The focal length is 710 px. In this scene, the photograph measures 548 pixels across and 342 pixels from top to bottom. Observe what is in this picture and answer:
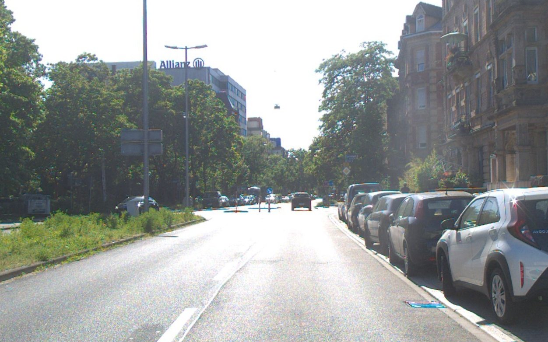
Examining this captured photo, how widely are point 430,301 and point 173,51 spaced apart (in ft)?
100

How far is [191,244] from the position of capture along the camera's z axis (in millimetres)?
21061

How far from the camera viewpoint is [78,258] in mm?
15731

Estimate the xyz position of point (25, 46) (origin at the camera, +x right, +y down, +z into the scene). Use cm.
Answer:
(-1680, -805, 4887)

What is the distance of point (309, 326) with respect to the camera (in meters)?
8.18

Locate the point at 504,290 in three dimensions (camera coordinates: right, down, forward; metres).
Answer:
(2.70, 1.34, 8.16)

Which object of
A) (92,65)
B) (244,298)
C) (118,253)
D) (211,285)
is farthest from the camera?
(92,65)

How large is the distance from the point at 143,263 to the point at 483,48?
27937 millimetres

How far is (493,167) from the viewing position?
34.5 m

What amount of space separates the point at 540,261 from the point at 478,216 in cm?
153

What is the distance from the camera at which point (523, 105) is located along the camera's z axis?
27420mm

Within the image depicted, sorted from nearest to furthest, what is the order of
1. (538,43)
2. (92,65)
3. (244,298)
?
1. (244,298)
2. (538,43)
3. (92,65)

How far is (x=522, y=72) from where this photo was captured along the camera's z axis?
27543 millimetres

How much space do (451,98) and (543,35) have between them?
19480 millimetres

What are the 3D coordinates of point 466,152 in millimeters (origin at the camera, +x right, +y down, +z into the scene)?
(11696, -1091, 42487)

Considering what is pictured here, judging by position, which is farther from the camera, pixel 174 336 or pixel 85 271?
pixel 85 271

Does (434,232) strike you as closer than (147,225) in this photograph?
Yes

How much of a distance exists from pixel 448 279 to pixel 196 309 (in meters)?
3.71

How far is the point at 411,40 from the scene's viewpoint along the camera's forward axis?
68075 mm

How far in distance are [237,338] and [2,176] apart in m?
41.7

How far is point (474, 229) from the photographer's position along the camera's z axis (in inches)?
366

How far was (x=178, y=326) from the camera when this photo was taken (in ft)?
26.7

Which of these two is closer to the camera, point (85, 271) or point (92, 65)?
point (85, 271)
